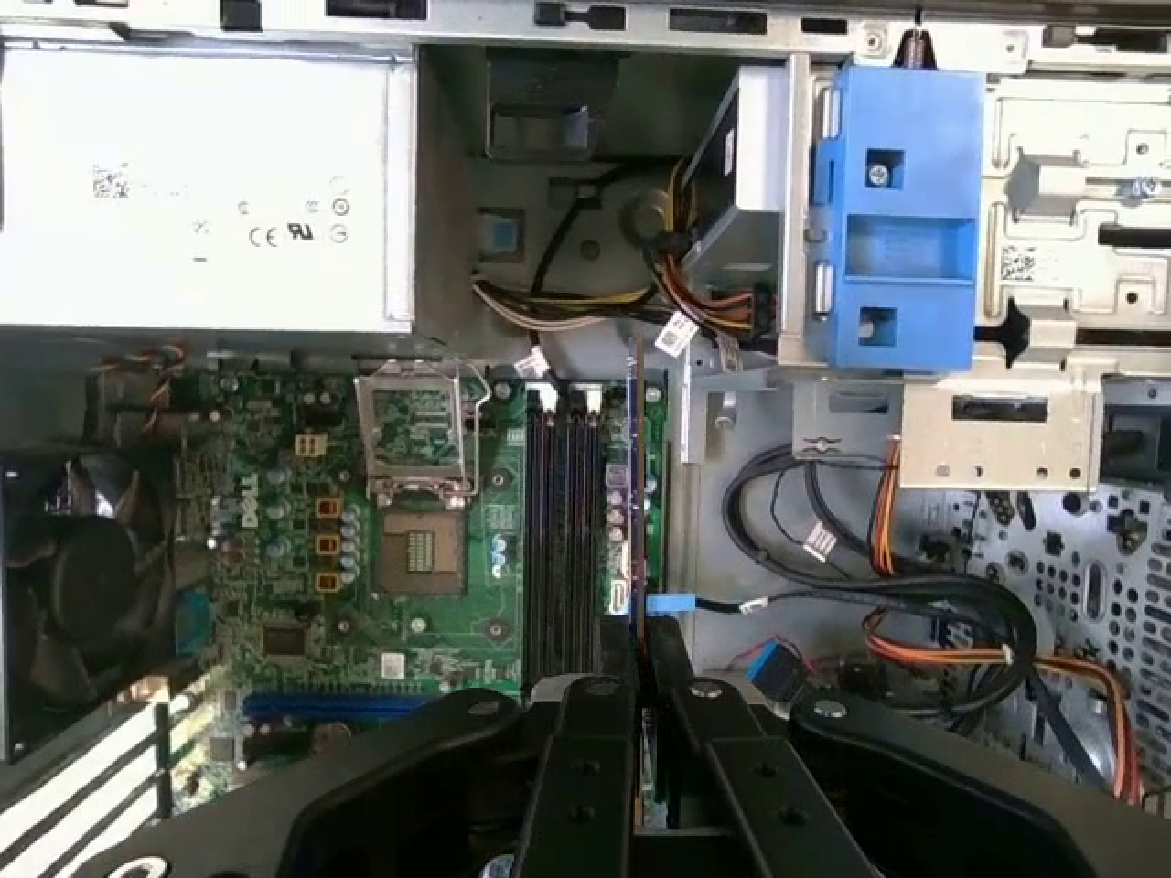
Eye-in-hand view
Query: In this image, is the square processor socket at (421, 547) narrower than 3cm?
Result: no
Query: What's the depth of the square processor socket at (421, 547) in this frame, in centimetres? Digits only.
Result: 35.5
